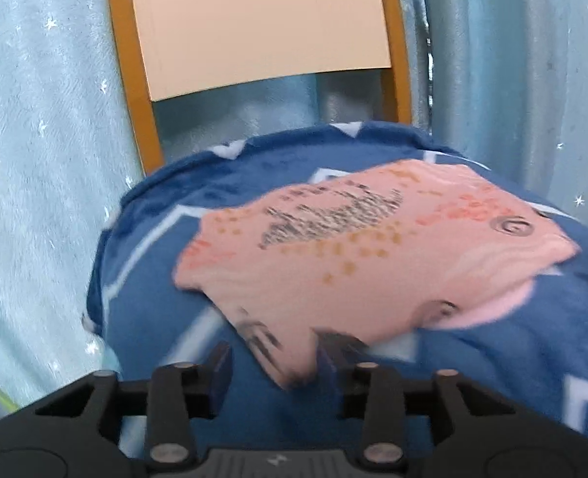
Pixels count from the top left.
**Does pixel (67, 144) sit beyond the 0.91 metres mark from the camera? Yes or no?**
No

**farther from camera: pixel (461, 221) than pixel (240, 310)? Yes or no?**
Yes

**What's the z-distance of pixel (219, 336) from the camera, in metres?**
0.221 metres

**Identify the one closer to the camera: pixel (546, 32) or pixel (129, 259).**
Pixel (129, 259)

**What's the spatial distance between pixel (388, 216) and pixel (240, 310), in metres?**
0.143 metres

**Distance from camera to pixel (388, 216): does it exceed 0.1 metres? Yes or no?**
Yes

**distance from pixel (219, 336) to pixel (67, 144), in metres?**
0.329 metres

